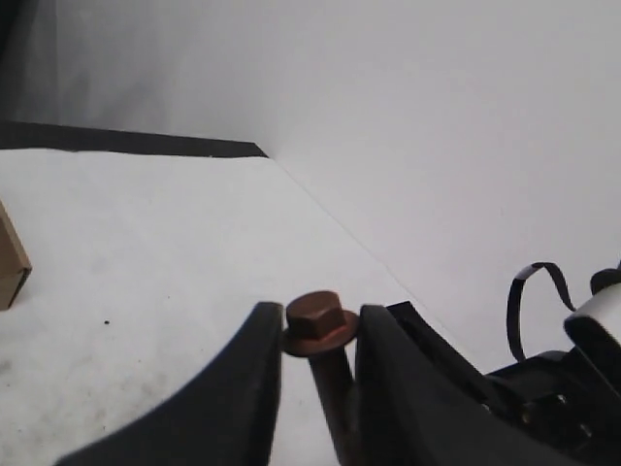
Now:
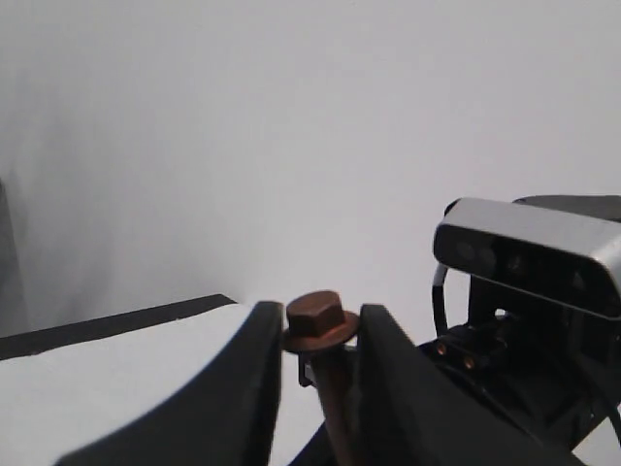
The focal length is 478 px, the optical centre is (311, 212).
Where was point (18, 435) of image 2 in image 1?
[48, 226]
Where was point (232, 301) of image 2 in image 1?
[264, 154]
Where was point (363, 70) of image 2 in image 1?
out of view
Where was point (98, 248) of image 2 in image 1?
[142, 56]
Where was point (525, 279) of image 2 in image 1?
out of view
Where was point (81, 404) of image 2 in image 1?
[110, 213]
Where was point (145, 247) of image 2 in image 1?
[190, 71]
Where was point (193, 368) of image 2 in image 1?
[219, 210]
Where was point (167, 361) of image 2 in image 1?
[195, 196]
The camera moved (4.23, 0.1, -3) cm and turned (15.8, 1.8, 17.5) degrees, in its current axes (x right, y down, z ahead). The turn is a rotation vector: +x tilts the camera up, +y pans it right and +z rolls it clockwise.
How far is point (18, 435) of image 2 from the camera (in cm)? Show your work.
In image 1: (48, 226)
Lens distortion: small
With the camera's turn undone = (48, 226) rotated by (-15.8, -1.8, -17.5) degrees = (47, 453)
Shift in x = 47 - 18 = 29 px
Pixels from centre = 47 - 311 = -264 px
Depth = (focal length × move right - pixels from centre × move ahead) / shift = (478 × 4.23 - (-264) × (-3)) / 29 = (2021.94 - 792) / 29 = 1229.94 / 29 = 42.4 cm
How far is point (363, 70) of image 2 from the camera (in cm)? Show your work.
In image 1: out of view, so can't triangulate
Depth ≈ 69.5 cm
